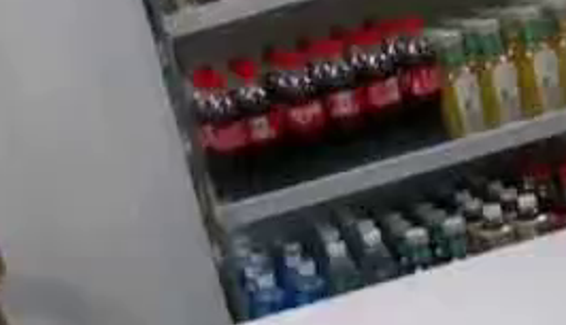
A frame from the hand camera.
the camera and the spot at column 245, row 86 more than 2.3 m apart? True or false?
false

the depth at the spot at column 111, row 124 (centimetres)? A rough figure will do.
Close to 178 cm.

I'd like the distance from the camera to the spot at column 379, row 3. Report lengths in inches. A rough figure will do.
65 in or so.

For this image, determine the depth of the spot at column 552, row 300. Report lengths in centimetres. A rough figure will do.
That's 49 cm.

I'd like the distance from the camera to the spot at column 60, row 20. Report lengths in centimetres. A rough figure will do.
Depth: 173 cm.

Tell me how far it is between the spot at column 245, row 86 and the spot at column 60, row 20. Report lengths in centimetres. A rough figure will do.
Just about 69 cm.

